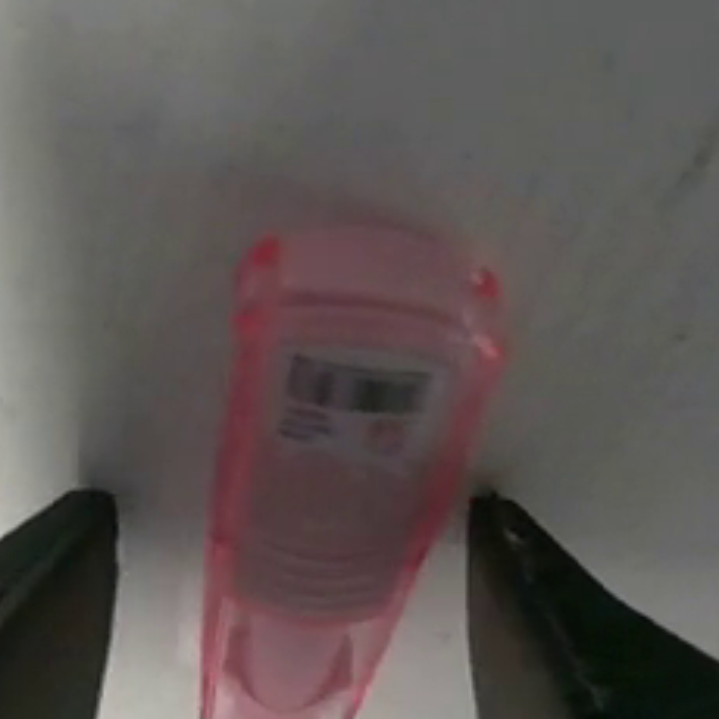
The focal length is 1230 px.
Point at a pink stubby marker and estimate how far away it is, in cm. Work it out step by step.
Pixel: (339, 482)
Opposite edges: (215, 480), (454, 508)
Apparent span = sqrt((454 - 215)^2 + (508 - 480)^2) = 241 px
Physical span ≈ 2.7 cm
Distance from the camera = focal length * physical span / apparent span = 1230 * 2.7 / 241 = 13.8 cm
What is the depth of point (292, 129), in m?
0.112
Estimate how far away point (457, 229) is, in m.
0.119
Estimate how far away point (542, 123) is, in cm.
11.0
